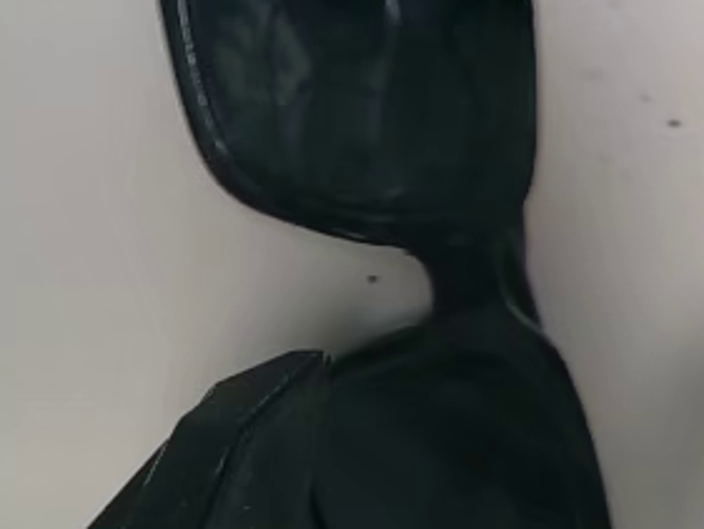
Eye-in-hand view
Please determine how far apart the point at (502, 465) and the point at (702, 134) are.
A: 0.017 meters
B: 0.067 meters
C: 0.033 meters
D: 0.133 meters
B
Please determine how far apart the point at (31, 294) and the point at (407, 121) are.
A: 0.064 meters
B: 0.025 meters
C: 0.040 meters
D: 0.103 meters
A
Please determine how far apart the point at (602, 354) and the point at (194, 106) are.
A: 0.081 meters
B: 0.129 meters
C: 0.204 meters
A
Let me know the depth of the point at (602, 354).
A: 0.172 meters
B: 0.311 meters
A
